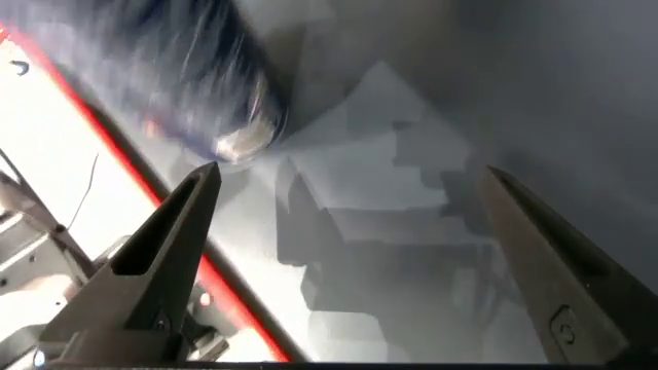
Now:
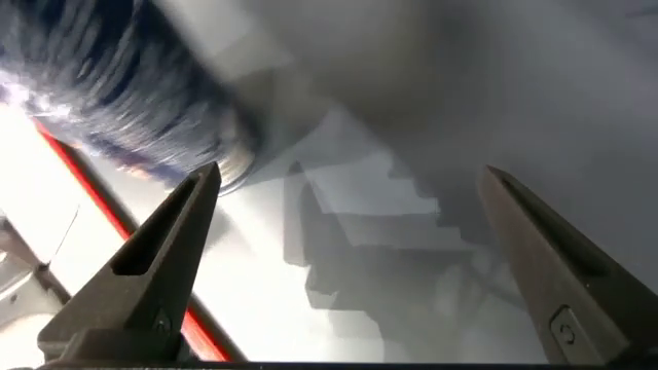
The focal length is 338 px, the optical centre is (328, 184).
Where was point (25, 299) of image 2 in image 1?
[42, 260]
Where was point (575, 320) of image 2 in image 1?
on the gripper
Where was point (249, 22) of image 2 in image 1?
out of view
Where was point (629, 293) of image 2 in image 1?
on the gripper
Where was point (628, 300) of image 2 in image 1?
on the gripper
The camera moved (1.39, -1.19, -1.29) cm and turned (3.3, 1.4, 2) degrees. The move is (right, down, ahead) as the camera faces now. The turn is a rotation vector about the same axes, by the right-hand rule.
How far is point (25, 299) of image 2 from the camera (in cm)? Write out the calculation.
Match in image 1: (42, 260)
Lens distortion: small
Without the rotation = (42, 260) rotated by (-3.3, -1.4, -2) degrees = (26, 293)
Parallax in y = 293 - 299 = -6 px, too small to triangulate
Depth by eye: about 35.4 cm
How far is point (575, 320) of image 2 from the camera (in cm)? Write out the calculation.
Match in image 1: it moves with the camera, so can't triangulate
Depth by eye: about 7.4 cm
